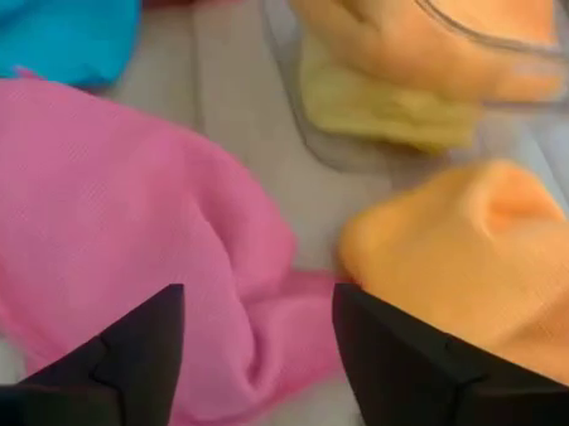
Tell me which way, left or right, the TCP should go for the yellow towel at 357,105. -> right
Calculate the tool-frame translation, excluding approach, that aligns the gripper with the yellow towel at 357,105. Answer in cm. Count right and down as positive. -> (6.0, -4.0)
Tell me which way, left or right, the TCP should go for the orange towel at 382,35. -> right
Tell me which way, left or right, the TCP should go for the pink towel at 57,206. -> left
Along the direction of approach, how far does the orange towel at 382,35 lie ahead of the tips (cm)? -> 11.2
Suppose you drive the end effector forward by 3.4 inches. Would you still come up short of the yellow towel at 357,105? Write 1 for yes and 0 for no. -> 1
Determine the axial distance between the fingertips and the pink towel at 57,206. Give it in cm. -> 6.5
